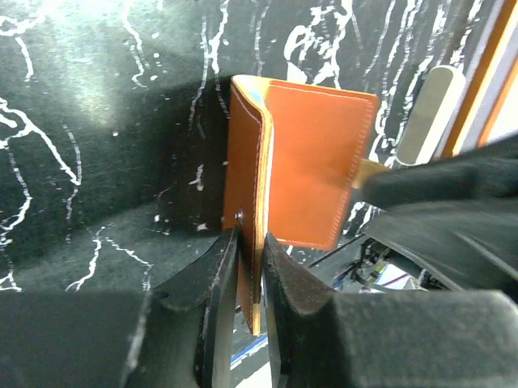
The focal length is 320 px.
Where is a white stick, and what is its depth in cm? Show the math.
Location: (433, 113)
Edges: (412, 109), (447, 124)
Apparent span = sqrt((447 - 412)^2 + (124 - 109)^2) = 38 px
Real span ≈ 4.2 cm
Distance = focal length * real span / apparent span = 320 * 4.2 / 38 = 35.4 cm
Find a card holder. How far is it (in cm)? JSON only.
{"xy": [316, 162], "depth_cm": 19.0}
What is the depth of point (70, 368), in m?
0.029
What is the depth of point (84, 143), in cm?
12.9
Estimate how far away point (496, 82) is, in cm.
47.6
